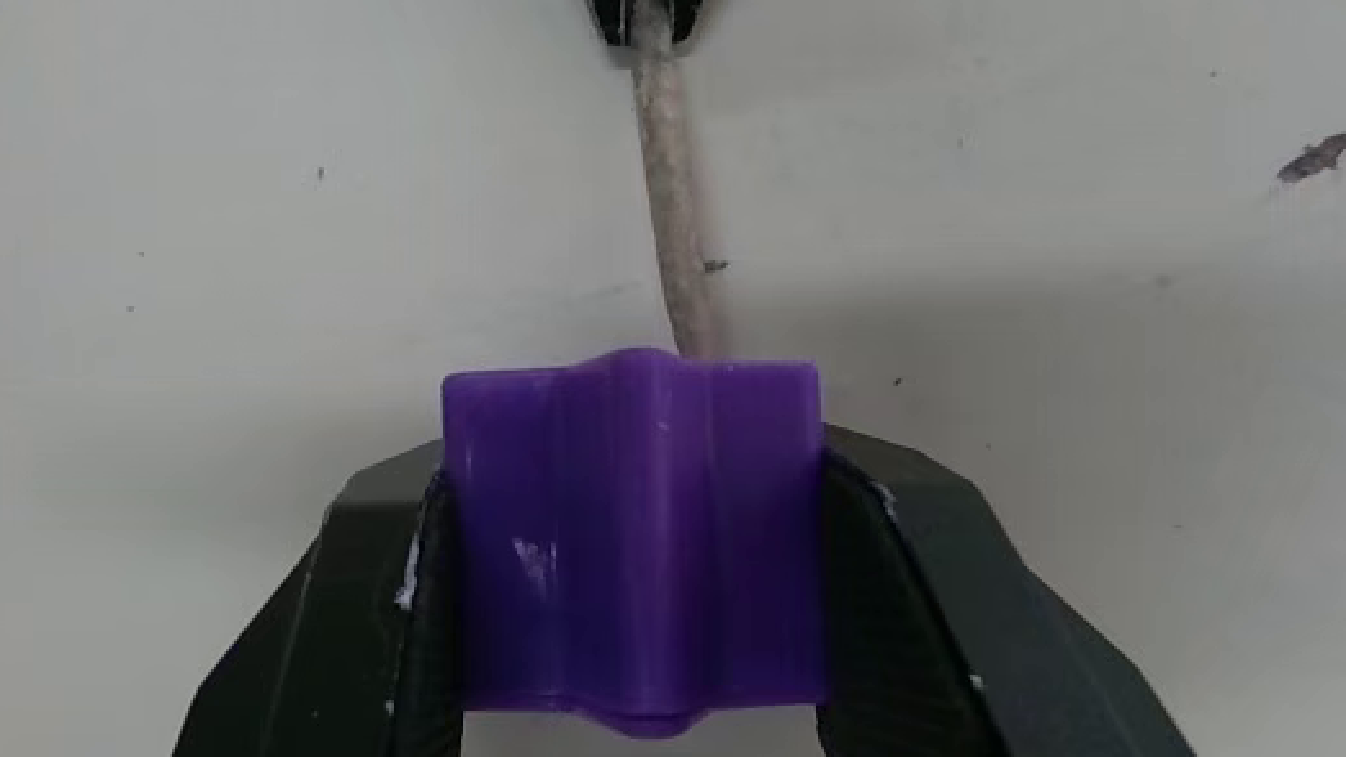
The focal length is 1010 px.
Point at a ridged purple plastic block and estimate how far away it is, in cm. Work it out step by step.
Position in the image: (639, 485)
Endpoints: (632, 351), (636, 735)
Size in pixels = √((636 − 632)² + (735 − 351)²) = 384 px
Actual size ≈ 2.9 cm
Distance = focal length × actual size / size in pixels = 1010 × 2.9 / 384 = 7.6 cm
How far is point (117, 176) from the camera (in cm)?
11.7
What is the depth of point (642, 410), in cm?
7.7
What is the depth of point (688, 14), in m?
0.107
